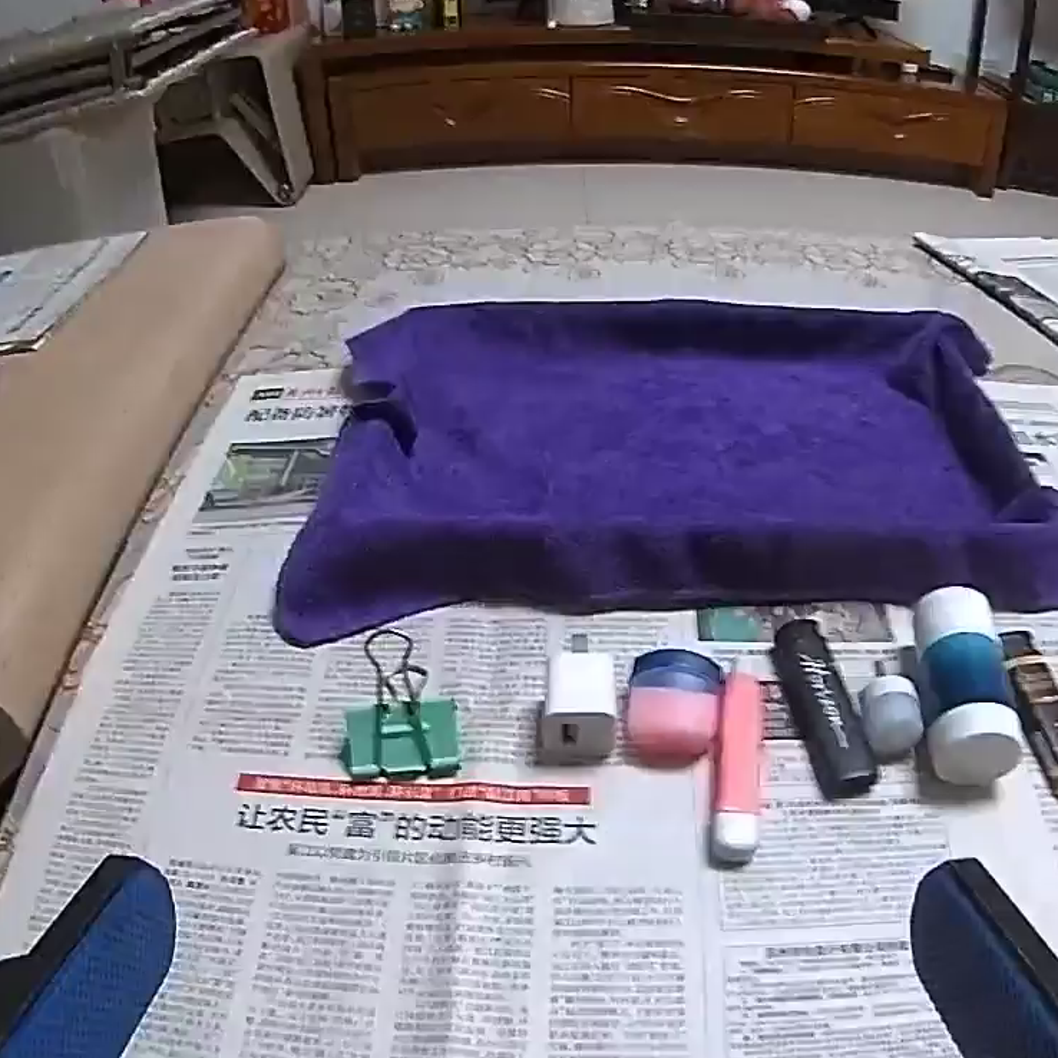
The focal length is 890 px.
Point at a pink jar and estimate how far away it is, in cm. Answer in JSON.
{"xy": [673, 708], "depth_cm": 32.0}
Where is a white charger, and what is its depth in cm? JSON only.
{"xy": [574, 716], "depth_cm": 31.2}
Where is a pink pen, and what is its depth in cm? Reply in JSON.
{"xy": [733, 761], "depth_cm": 31.0}
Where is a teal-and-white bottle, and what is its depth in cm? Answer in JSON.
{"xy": [961, 700], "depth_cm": 30.2}
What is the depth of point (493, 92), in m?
1.917
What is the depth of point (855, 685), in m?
0.345
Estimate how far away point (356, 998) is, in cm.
26.3
